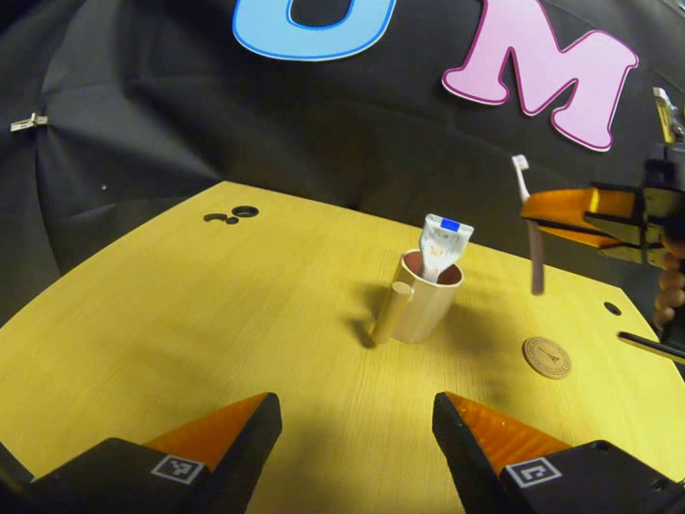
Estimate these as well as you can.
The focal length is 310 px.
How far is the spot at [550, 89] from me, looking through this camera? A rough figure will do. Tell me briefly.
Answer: Roughly 0.36 m from the viewpoint.
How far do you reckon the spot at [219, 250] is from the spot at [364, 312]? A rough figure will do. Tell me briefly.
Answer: That's roughly 0.25 m.
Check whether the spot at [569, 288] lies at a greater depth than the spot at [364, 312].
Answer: yes
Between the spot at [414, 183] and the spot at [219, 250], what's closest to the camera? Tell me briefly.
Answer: Should be the spot at [219, 250].
